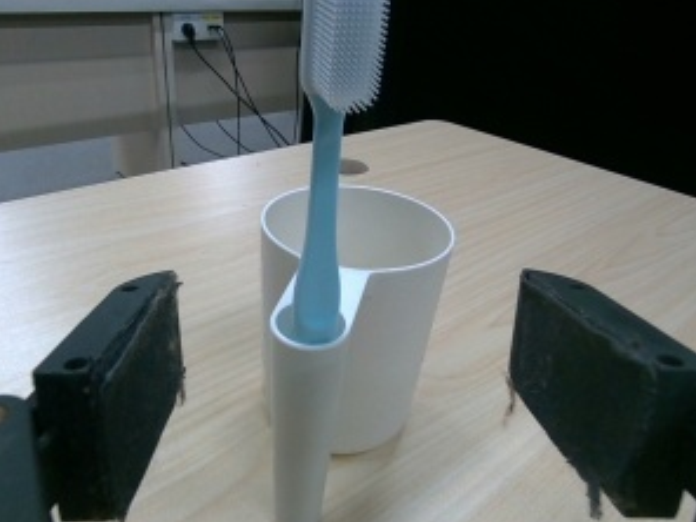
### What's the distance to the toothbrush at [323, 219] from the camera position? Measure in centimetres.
11.7 centimetres, roughly.

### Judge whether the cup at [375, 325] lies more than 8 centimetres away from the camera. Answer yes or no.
Yes.

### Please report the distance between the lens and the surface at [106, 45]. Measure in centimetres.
It's roughly 115.4 centimetres from the lens.

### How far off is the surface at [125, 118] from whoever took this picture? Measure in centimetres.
It's 126.6 centimetres away.

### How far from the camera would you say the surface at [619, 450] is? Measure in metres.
0.075 metres.

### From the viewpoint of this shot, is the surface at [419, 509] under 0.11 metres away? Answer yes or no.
No.

